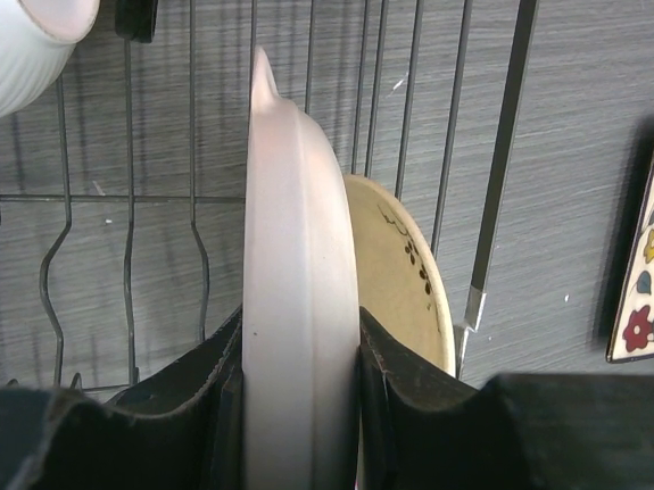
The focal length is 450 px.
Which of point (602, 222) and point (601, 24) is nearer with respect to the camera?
point (601, 24)

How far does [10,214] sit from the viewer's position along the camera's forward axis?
0.744 feet

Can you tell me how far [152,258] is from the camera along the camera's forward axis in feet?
0.846

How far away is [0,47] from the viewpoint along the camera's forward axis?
14.3 cm

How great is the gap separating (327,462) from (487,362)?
31.6cm

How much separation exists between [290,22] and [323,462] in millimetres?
235

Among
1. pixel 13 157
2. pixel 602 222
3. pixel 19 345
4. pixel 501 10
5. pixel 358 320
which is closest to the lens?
pixel 358 320

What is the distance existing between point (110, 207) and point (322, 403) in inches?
7.82

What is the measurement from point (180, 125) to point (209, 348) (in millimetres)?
181

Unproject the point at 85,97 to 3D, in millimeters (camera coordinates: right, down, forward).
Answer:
(-124, -76, 226)

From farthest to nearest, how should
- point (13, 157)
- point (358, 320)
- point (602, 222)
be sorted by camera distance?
point (602, 222)
point (13, 157)
point (358, 320)

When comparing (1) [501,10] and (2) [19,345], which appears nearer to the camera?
(2) [19,345]

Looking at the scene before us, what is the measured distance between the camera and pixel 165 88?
238 millimetres

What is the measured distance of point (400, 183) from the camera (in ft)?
0.950

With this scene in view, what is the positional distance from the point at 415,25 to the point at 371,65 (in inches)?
1.31

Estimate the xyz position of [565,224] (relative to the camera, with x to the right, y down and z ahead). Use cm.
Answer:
(19.2, -1.6, 36.3)

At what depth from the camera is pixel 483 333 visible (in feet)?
1.193

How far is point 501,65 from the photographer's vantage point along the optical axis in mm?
306

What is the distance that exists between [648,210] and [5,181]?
17.93 inches

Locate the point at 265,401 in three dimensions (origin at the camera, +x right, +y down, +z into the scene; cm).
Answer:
(-1.3, 3.2, 9.1)

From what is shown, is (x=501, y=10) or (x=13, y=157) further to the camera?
(x=501, y=10)

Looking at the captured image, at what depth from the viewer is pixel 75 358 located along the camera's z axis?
0.256 m

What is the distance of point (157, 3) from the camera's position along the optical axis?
0.741 ft
